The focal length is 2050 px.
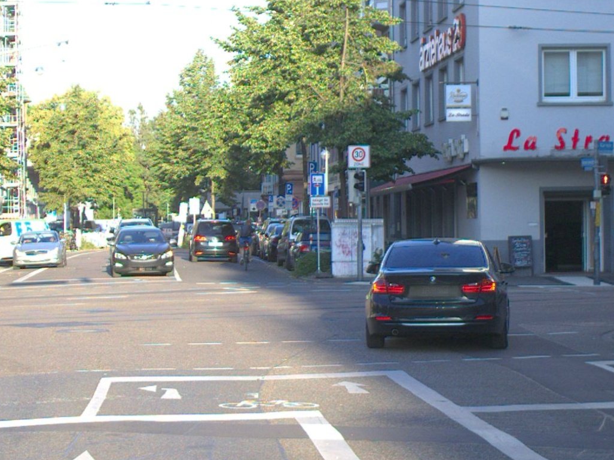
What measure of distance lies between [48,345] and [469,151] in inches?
1492

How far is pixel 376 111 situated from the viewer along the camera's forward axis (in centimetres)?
5971

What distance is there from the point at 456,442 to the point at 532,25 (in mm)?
42919

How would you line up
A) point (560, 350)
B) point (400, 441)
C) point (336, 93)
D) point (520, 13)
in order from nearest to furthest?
1. point (400, 441)
2. point (560, 350)
3. point (520, 13)
4. point (336, 93)

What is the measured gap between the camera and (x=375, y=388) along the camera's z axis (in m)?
19.7

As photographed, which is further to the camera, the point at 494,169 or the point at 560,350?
the point at 494,169

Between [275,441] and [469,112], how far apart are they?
141 ft

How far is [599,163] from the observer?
57111 mm

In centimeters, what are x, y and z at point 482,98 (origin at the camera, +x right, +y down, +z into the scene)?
(484, -361, 5716)

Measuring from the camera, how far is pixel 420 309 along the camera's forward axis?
25.2m

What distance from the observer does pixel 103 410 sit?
55.3 ft

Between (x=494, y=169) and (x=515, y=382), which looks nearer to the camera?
(x=515, y=382)

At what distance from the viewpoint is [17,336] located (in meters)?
26.7

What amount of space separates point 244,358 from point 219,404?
5534mm

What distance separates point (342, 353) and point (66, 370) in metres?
4.30

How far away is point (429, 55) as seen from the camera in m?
71.8

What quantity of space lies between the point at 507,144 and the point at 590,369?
116ft

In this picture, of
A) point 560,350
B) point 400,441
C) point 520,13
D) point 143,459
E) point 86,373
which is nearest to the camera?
point 143,459

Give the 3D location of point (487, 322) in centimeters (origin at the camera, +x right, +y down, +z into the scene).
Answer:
(221, 112, 2524)

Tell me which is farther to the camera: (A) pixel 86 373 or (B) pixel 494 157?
(B) pixel 494 157

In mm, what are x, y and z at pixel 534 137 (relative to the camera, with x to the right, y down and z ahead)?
(6283, -2527, 56990)

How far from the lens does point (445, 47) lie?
67338 mm

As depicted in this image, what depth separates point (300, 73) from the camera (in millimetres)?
60090
